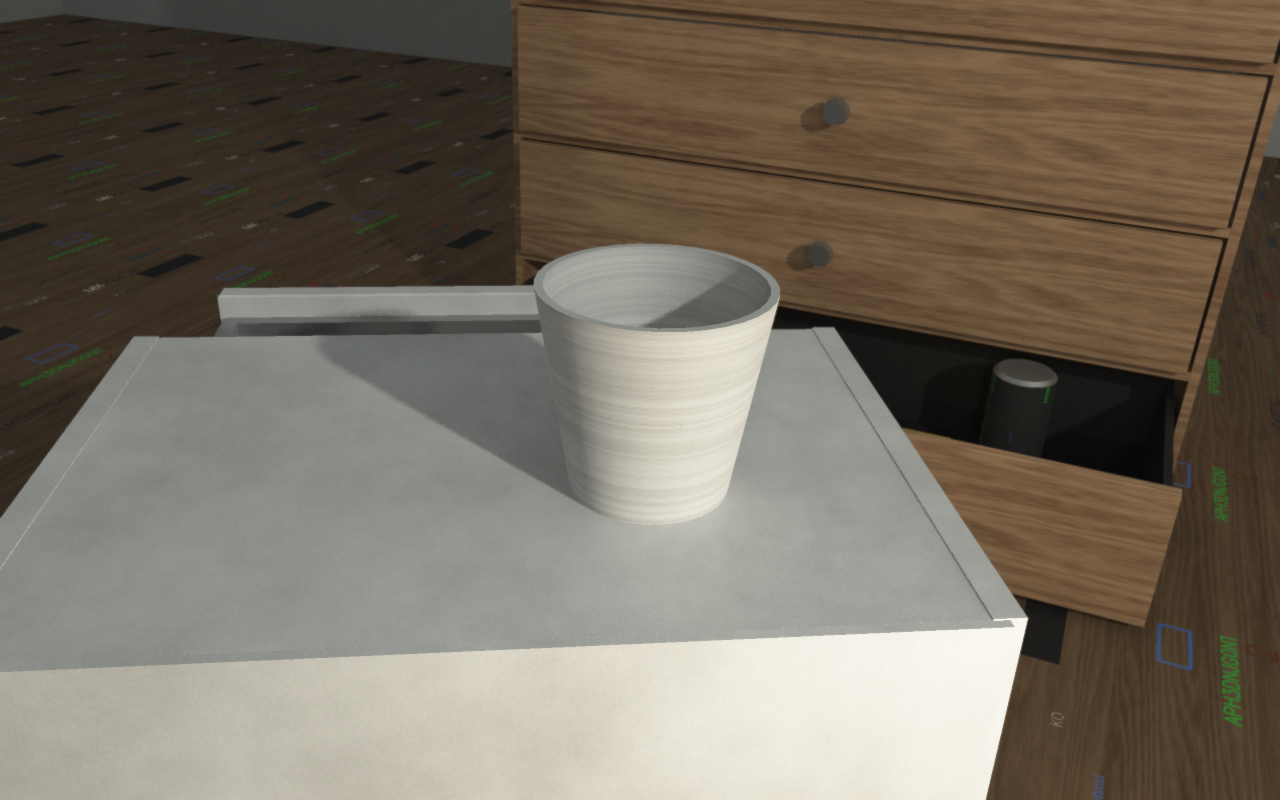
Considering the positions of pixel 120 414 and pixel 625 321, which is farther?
pixel 120 414

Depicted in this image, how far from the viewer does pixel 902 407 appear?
133.9 centimetres

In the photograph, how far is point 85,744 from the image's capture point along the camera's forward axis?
31.5 centimetres

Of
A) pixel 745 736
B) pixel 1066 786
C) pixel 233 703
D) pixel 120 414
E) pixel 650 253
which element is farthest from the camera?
pixel 1066 786

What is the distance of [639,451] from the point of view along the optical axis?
0.358 m

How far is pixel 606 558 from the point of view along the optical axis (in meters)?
0.358

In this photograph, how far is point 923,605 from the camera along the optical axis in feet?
1.119

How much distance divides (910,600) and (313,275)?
1546 millimetres

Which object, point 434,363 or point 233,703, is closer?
point 233,703

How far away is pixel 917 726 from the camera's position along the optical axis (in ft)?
1.138

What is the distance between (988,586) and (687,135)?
0.953 metres

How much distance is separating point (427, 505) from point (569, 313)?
0.296 feet

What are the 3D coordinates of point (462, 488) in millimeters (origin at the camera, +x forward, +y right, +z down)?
(393, -62, 31)

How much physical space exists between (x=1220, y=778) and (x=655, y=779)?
693 millimetres

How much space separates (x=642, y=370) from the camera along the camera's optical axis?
0.340 meters

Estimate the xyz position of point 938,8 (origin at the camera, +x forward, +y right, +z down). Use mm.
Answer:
(1079, 288, -377)

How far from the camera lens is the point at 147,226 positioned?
193.3 centimetres

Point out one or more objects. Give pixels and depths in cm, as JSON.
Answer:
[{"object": "cup", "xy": [653, 384], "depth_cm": 34.3}]
